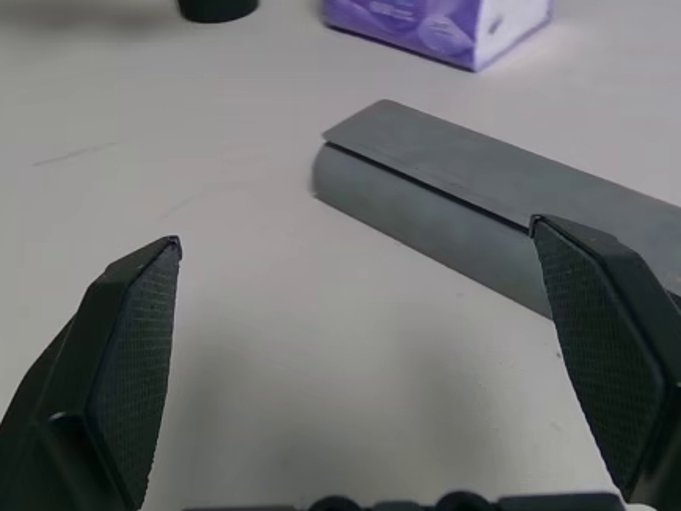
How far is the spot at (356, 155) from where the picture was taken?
Maybe 10.0 inches.
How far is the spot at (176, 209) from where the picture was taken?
Maybe 11.0 inches.
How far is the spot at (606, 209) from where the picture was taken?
Maybe 8.5 inches.
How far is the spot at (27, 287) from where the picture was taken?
Maybe 9.7 inches.
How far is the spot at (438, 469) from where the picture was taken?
Maybe 7.4 inches.
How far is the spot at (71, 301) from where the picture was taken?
Maybe 9.5 inches.
